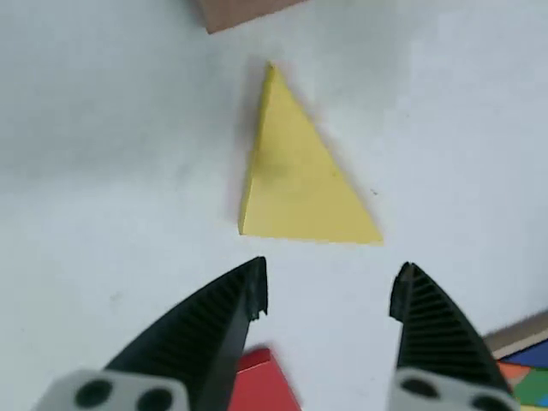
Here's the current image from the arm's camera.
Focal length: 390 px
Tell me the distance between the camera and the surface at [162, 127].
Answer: roughly 14.0 cm
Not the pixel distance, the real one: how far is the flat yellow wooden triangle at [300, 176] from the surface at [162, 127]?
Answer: roughly 5.8 cm
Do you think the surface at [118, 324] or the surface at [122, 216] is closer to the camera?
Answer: the surface at [122, 216]
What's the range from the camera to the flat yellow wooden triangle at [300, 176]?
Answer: roughly 16.1 cm
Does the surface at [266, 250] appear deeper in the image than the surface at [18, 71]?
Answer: yes
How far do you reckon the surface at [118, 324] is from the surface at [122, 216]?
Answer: roughly 6.0 cm
